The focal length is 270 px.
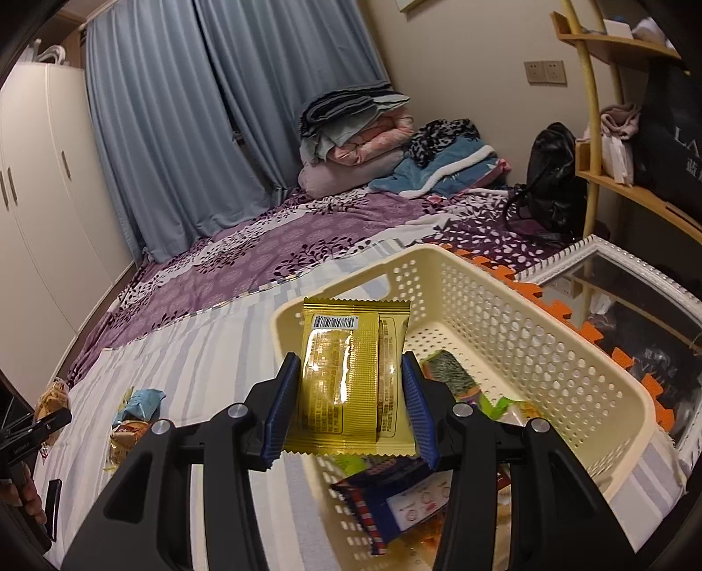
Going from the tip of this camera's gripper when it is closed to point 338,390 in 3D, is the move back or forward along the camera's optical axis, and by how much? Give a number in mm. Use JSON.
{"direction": "back", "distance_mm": 28}

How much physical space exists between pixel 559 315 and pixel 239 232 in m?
1.349

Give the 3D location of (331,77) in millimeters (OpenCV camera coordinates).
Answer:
(-119, -1304, 1287)

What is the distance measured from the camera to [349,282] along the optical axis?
0.280 metres

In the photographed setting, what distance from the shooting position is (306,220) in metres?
1.141

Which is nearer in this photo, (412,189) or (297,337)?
(297,337)

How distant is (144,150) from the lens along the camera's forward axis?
1.040 m

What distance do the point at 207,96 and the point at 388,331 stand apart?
5.304ft

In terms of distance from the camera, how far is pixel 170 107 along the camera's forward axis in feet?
3.260

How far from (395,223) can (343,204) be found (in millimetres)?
351

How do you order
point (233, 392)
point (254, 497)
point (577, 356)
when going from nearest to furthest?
point (577, 356) < point (254, 497) < point (233, 392)

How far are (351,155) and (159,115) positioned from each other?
1.143 m

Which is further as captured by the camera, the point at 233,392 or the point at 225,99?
the point at 225,99

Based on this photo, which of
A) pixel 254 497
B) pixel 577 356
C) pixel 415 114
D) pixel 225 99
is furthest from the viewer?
pixel 415 114

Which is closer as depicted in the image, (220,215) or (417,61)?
(417,61)

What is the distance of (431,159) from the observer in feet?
3.378

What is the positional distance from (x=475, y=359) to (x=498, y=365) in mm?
34

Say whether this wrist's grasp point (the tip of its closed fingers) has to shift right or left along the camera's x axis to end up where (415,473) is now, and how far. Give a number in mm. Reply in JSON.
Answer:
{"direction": "right", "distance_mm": 35}

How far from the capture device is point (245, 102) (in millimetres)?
1119

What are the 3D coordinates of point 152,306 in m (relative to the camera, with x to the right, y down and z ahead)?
(-0.809, 0.070, 0.888)

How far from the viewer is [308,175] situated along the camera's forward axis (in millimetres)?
1305

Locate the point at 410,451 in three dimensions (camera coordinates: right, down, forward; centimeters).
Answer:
(2.4, 6.4, 9.2)

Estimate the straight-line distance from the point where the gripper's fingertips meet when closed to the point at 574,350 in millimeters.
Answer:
152

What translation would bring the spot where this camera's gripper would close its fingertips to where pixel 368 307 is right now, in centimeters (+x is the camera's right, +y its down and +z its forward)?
(0.8, -2.8, 0.0)

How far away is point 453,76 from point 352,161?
66.8 centimetres

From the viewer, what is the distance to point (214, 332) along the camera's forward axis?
49.5 cm

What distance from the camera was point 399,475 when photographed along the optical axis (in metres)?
0.121
